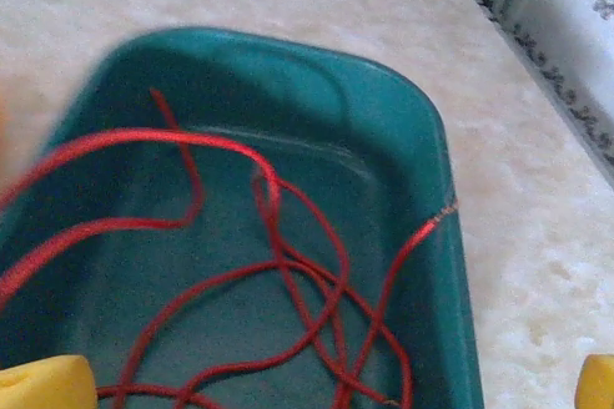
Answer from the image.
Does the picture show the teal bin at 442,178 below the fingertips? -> No.
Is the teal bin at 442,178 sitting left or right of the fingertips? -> Should be right.
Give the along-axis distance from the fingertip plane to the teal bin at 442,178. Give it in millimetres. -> About 126 millimetres along the axis.
